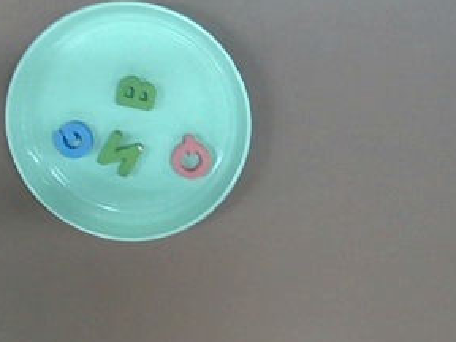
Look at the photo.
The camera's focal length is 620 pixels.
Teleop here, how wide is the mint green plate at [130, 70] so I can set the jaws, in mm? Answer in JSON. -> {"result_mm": 197}
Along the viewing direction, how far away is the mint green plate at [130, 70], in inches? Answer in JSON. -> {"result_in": 20.0}
